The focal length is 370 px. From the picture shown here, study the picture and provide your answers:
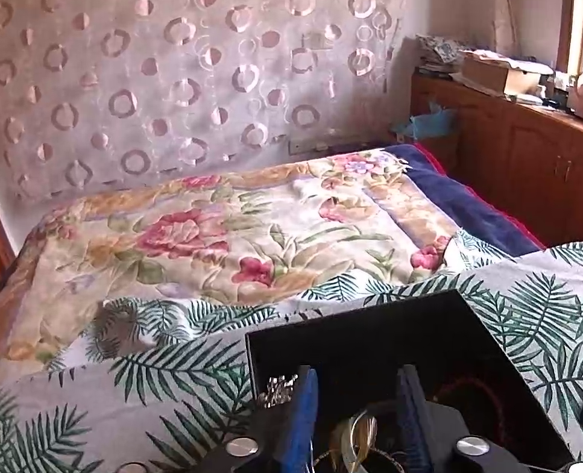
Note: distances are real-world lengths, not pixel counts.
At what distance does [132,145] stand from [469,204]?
5.324ft

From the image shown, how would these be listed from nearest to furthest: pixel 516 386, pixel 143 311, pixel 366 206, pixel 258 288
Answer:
1. pixel 516 386
2. pixel 143 311
3. pixel 258 288
4. pixel 366 206

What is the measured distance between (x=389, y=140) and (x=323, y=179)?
0.961 metres

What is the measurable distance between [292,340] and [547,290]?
0.242m

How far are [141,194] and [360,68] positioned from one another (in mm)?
1346

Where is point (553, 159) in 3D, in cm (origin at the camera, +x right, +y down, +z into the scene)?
(100.7, -34.3, 117.6)

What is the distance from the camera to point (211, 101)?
1818 mm

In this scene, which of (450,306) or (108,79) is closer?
(450,306)

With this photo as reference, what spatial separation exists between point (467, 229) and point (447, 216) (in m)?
0.082

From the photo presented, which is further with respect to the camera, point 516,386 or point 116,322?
point 116,322

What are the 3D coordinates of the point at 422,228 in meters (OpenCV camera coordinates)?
(0.334, -0.026, 0.913)

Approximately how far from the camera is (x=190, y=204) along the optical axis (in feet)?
3.789

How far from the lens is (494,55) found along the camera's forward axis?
145.9 cm

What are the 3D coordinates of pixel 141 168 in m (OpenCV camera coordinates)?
(-0.814, -0.378, 1.865)

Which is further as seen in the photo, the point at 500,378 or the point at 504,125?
the point at 504,125

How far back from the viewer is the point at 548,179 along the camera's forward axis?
1225 millimetres

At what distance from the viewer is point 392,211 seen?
100.5cm

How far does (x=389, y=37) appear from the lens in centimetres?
182.6

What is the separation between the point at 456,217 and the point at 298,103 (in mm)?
1258

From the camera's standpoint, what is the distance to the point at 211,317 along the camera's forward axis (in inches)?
26.54

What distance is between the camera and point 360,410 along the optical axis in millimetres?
187

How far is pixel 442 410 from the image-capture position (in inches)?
3.33

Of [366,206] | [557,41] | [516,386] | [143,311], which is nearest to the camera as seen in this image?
[516,386]
